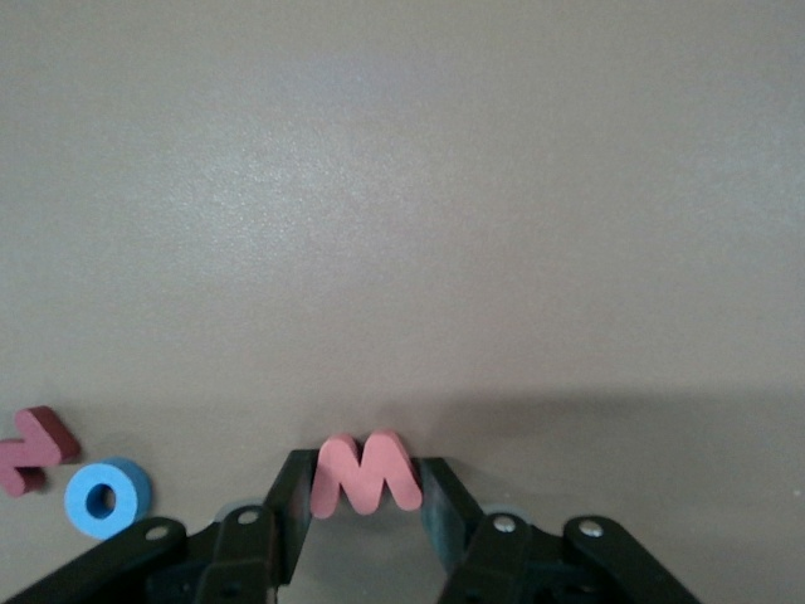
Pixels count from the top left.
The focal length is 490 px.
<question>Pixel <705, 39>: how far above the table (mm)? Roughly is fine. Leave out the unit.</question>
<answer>0</answer>
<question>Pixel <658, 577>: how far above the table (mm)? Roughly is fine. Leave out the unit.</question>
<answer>56</answer>
